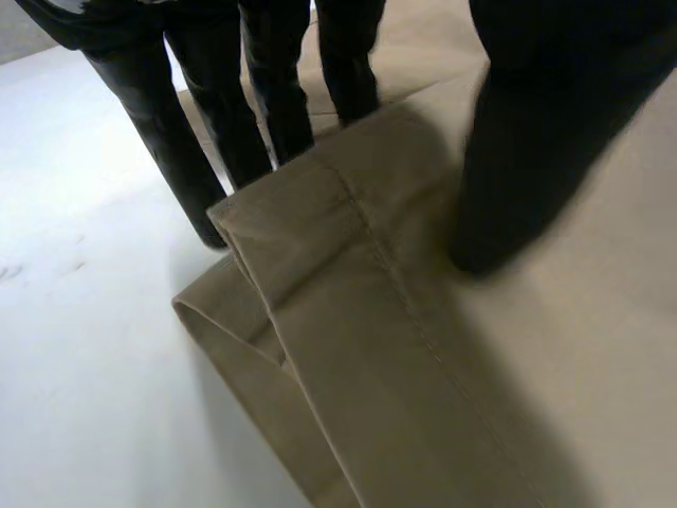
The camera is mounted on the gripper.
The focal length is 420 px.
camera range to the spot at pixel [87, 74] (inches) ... 21.0
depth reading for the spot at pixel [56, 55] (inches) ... 23.1
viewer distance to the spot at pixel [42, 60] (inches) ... 22.9
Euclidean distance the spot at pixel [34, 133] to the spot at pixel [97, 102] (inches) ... 3.0
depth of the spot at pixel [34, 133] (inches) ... 18.0
